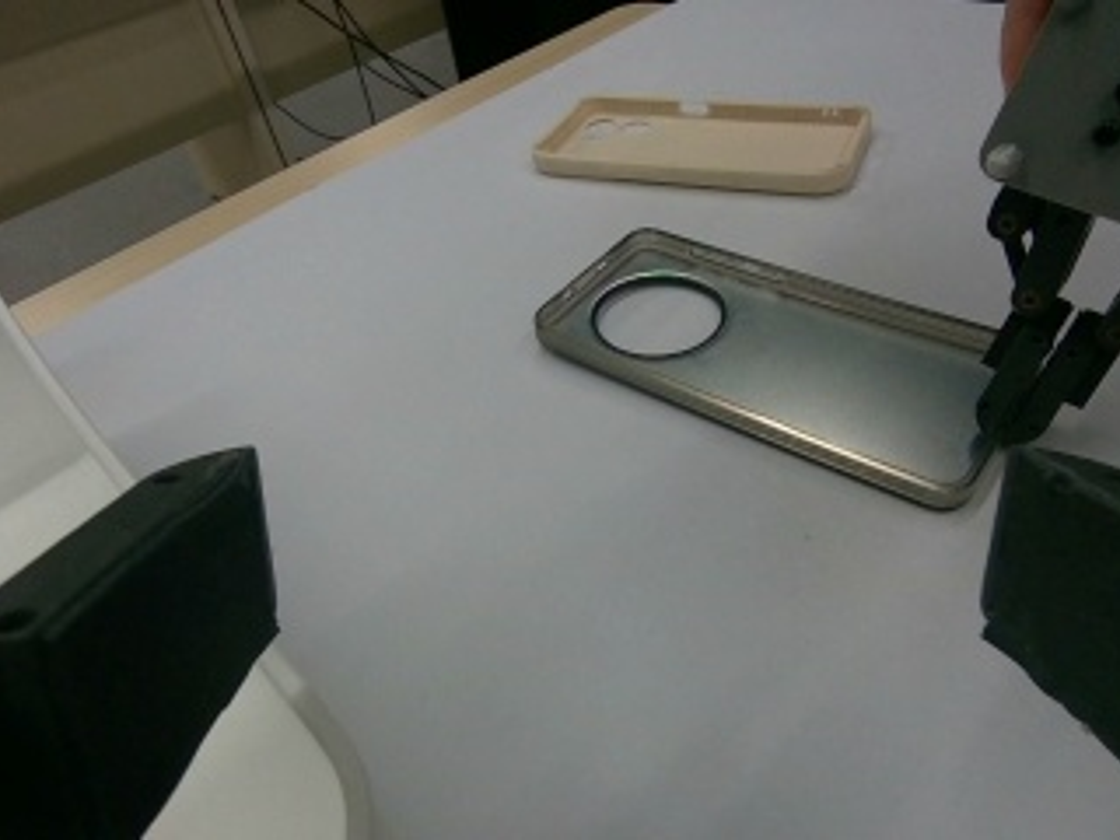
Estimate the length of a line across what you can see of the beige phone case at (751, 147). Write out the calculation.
Real size ~ 17.2 cm
Opposite edges: (541, 140), (866, 152)
Size in the image = sqrt((866 - 541)**2 + (152 - 140)**2) = 325 px
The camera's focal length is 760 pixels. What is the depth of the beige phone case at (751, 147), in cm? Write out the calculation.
Depth = focal length * real size / size in the image = 760 * 17.2 / 325 = 40.2 cm
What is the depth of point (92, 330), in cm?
36.8
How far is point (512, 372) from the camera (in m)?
0.298
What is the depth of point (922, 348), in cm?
27.4
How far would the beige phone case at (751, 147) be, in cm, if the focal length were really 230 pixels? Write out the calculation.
Depth = focal length * real size / size in the image = 230 * 17.2 / 325 = 12.2 cm
